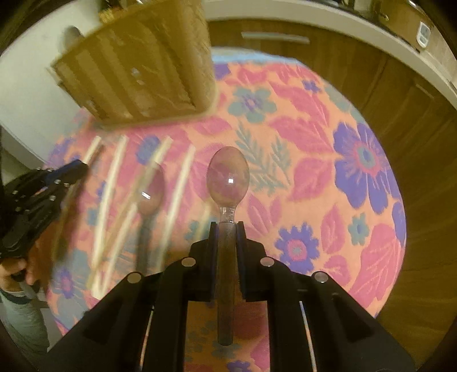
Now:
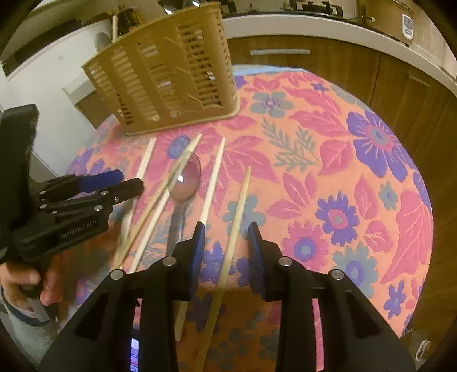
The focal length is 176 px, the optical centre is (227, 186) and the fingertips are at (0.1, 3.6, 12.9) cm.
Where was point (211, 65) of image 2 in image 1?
[184, 63]
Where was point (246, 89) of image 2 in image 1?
[227, 81]
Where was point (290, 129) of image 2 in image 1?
[266, 140]
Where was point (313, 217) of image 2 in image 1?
[271, 246]
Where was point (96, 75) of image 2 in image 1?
[63, 71]
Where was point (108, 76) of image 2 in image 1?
[75, 72]
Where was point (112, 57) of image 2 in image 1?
[79, 54]
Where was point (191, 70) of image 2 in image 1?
[163, 67]
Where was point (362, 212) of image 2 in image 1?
[325, 246]
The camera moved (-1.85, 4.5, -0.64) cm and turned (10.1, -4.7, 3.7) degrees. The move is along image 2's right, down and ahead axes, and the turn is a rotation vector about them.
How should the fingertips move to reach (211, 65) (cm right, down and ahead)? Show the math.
Same point in image 1: (184, 63)
Lens distortion: too large to triangulate
Depth by eye ≈ 15.1 cm
Right of the camera ≈ -1.7 cm
Down from the camera ≈ -12.6 cm
Offset = (right, down, depth) − fingertips = (-1.7, -12.6, 15.1) − (0.1, 3.6, 12.9) = (-1.8, -16.2, 2.2) cm
Between the fingers? no
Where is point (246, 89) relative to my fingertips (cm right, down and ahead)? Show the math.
Same point in image 1: (227, 81)
Lens distortion: significant, but it mostly cancels in the depth
With the camera's turn undone = (227, 81) rotated by (-10.1, 4.7, -3.7) degrees = (236, 119)
Shift in y = 119 − 89 = 30 px
Pixels from centre = 119 − 186 = -67 px
Depth = (focal length × move down − pixels from centre × move ahead) / shift = (176 × 4.5 − (-67) × (-0.64)) / 30 = (792 − 42.88) / 30 = 749.12 / 30 = 25.0 cm
Right of the camera ≈ 3.0 cm
Down from the camera ≈ -15.5 cm
Offset = (right, down, depth) − fingertips = (3.0, -15.5, 25.0) − (0.1, 3.6, 12.9) = (2.9, -19.1, 12.1) cm
Between the fingers? no
